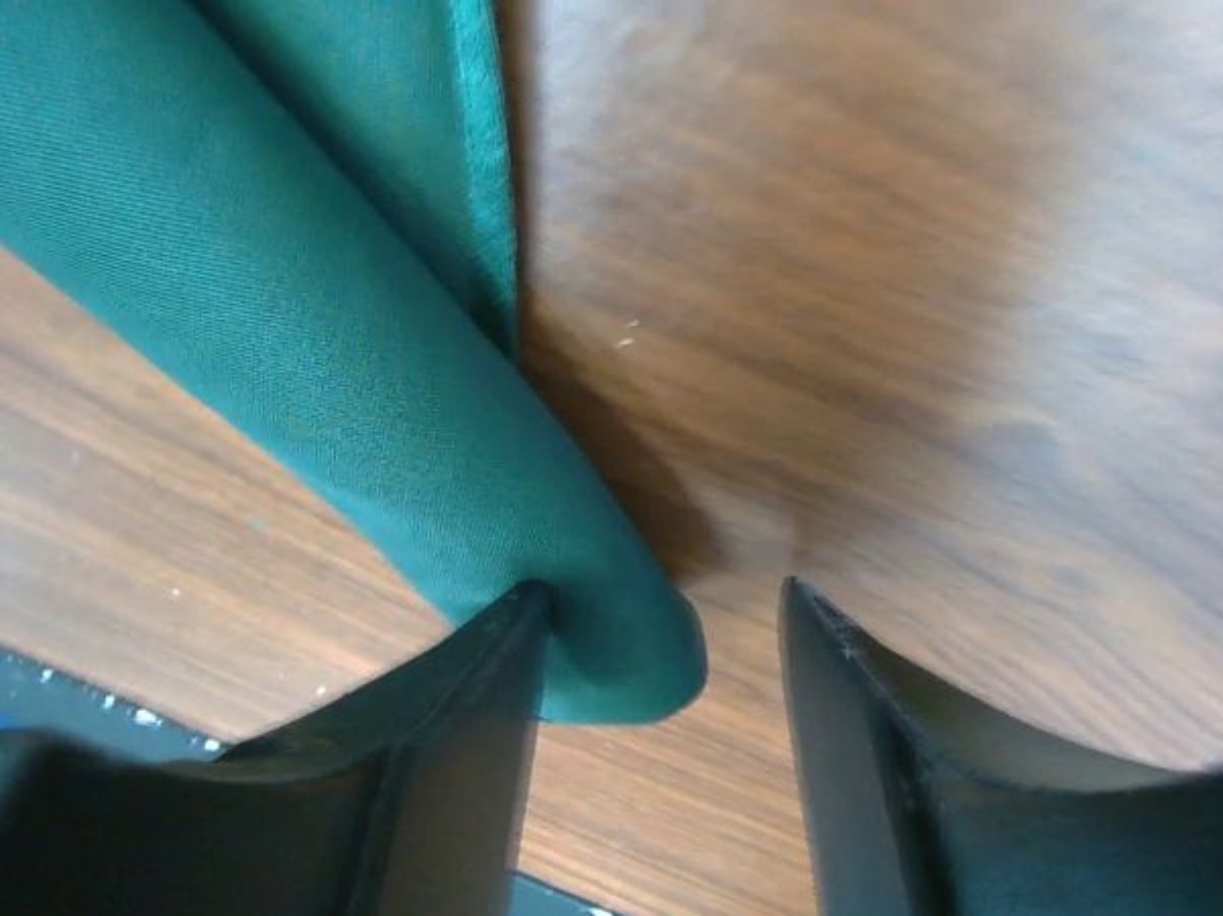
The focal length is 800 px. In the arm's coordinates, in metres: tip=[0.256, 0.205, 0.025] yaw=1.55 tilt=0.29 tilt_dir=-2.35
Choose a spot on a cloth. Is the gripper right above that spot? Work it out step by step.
Cloth: pixel (265, 188)
Going straight down, the gripper lands at: (659, 597)
Gap right in the image ≈ -0.057 m
Gap up in the image ≈ 0.072 m
Image right, in the arm's axes = (cos(yaw), sin(yaw)) = (cos(1.55), sin(1.55)) = (0.021, 1.000)
Image up, in the arm's axes = (-sin(yaw), cos(yaw)) = (-1.000, 0.021)
Move = gap right · image right + gap up · image up = -0.057 · (0.021, 1.000) + 0.072 · (-1.000, 0.021) = (-0.073, -0.055) m
Goal = tip + move = (0.256, 0.205) + (-0.073, -0.055) = (0.183, 0.150) m
Length of the move = √((-0.073)² + (-0.055)²) = 0.091 m
Lined up (within 0.02 m)? 0.091 ≥ 0.02, so no
